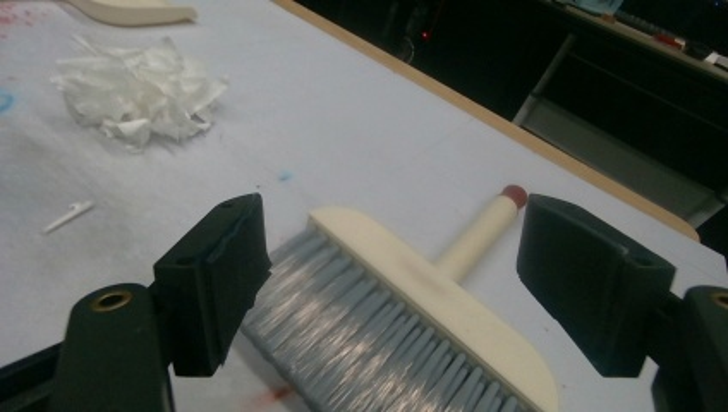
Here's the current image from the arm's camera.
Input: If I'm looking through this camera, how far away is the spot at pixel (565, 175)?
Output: 0.403 meters, roughly.
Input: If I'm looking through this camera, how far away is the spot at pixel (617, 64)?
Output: 1.337 meters, roughly.
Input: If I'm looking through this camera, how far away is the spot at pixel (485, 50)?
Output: 1.691 meters, roughly.
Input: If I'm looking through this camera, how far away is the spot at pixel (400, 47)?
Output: 1.882 meters, roughly.
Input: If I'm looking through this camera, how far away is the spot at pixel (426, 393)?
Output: 0.169 meters, roughly.
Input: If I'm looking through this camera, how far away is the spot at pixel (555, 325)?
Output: 0.240 meters, roughly.
